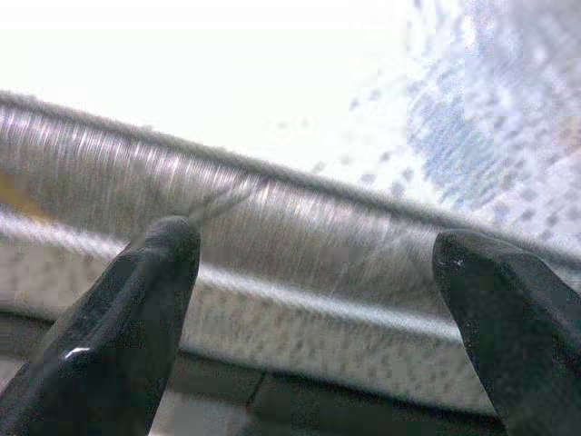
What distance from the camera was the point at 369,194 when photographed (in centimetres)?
19.1

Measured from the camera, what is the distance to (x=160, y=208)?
18.8 cm

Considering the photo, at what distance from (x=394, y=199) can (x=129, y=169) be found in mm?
135

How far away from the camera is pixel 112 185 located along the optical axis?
18.5 cm

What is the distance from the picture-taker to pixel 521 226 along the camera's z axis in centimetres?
19.6

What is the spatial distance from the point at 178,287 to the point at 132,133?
0.127 metres

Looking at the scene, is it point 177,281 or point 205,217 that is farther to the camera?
point 205,217

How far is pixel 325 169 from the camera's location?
0.193 m

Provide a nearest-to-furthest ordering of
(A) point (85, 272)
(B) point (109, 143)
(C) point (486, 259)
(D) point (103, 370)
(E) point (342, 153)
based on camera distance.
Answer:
(D) point (103, 370), (C) point (486, 259), (B) point (109, 143), (E) point (342, 153), (A) point (85, 272)

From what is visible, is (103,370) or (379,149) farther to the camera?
(379,149)

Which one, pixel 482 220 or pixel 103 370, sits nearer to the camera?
pixel 103 370

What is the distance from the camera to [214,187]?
18.4cm

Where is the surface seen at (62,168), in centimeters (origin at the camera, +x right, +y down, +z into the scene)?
(-11.6, -2.6, 18.3)

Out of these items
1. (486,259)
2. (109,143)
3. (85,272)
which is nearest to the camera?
(486,259)

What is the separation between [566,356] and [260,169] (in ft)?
0.488

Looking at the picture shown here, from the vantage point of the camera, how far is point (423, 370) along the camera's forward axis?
270 mm

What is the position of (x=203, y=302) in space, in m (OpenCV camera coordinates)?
(-0.058, 0.052, 0.236)

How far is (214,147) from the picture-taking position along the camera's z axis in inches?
7.27

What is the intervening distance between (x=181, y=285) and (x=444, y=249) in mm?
67

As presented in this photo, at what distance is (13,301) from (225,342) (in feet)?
0.563

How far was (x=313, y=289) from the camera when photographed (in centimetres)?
20.9

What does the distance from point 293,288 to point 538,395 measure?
6.01 inches

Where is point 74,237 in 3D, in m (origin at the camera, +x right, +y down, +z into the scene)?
(-0.122, 0.009, 0.204)
